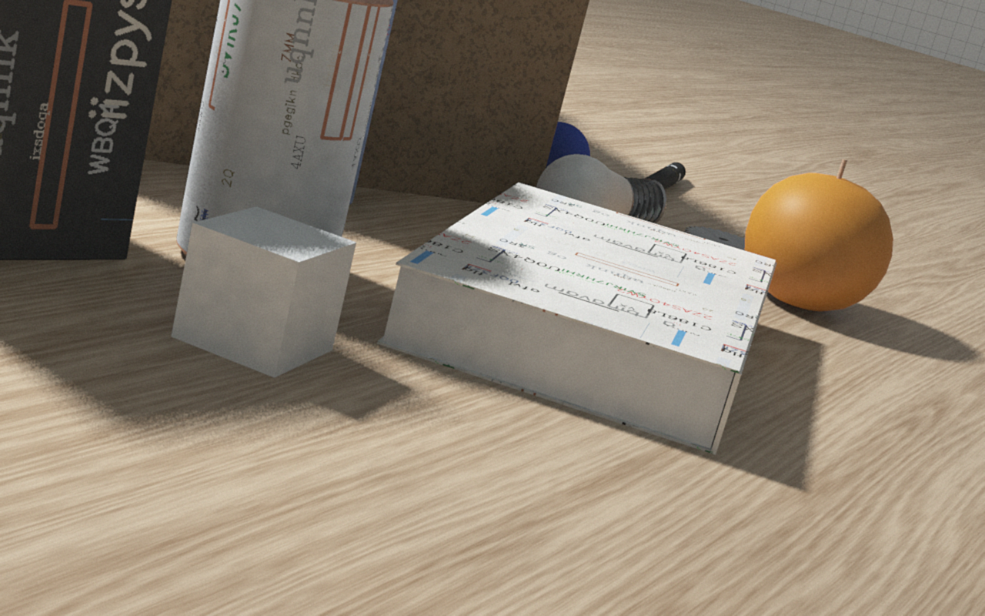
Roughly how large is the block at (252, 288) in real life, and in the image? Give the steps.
True span ≈ 5.8 cm
Edges: (183, 273), (341, 309)
Apparent span = √((341 - 183)² + (309 - 273)²) = 162 px
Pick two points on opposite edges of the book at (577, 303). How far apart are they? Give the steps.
True span ≈ 13.3 cm
Edges: (412, 251), (746, 357)
Apparent span = √((746 - 412)² + (357 - 251)²) = 350 px
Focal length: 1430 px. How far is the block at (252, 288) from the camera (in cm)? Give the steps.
Depth = focal length · true span / apparent span = 1430 · 5.8 / 162 = 51.2 cm
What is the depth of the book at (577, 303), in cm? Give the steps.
Depth = focal length · true span / apparent span = 1430 · 13.3 / 350 = 54.3 cm
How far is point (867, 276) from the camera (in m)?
0.721
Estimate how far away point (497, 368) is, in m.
0.535
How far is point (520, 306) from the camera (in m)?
0.527
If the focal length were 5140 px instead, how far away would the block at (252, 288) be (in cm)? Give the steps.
Depth = focal length · true span / apparent span = 5140 · 5.8 / 162 = 184.0 cm
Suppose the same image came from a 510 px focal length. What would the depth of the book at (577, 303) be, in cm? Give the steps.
Depth = focal length · true span / apparent span = 510 · 13.3 / 350 = 19.4 cm
